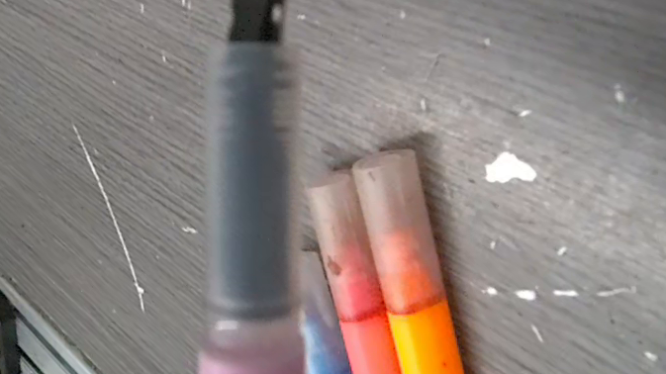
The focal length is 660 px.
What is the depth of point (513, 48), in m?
0.137
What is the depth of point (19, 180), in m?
0.329
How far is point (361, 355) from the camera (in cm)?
17.9
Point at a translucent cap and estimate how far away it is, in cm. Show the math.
Position in the image: (385, 177)
Edge pixels: (380, 152), (419, 309)
Size in pixels = √((419 − 380)² + (309 − 152)²) = 162 px
Actual size ≈ 3.7 cm
Distance from the camera = focal length × actual size / size in pixels = 660 × 3.7 / 162 = 15.1 cm
